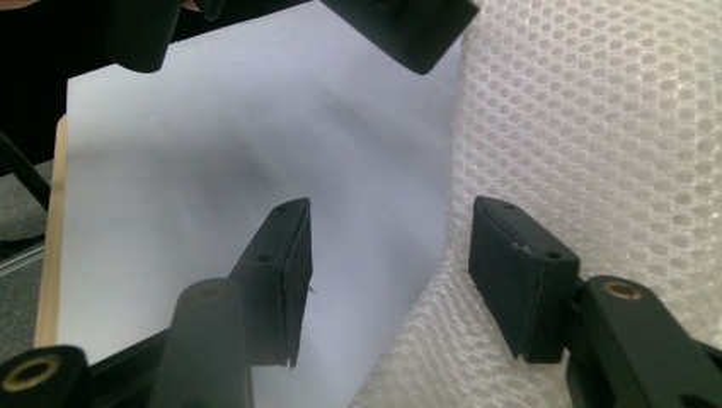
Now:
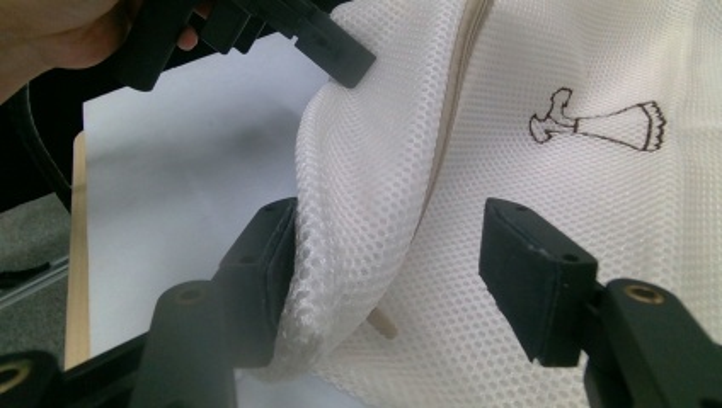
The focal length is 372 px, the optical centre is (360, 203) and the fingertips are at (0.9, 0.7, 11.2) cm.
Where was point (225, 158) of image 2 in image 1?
[240, 152]
